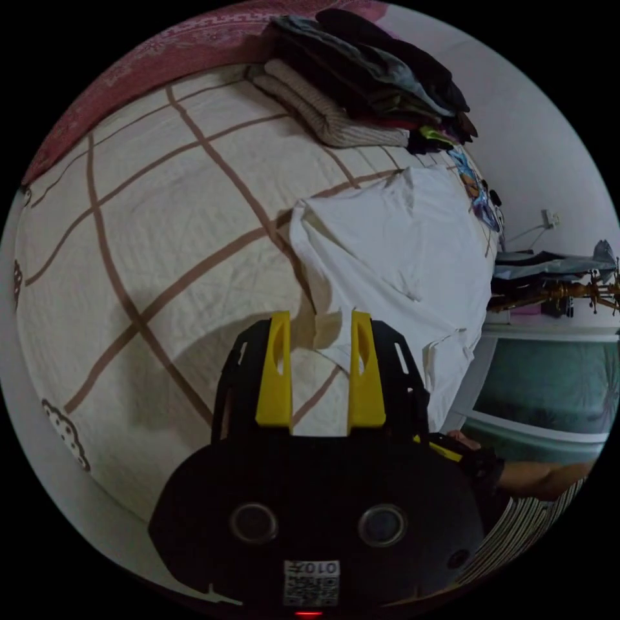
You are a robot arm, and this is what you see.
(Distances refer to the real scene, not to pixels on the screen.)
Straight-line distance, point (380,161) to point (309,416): 61.1 cm.
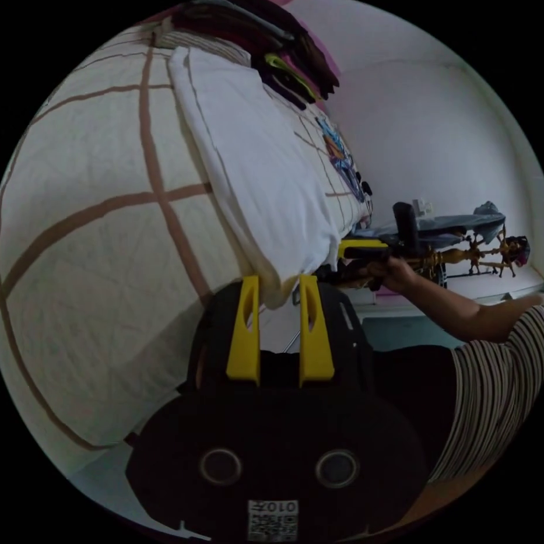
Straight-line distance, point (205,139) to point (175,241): 15.2 cm.
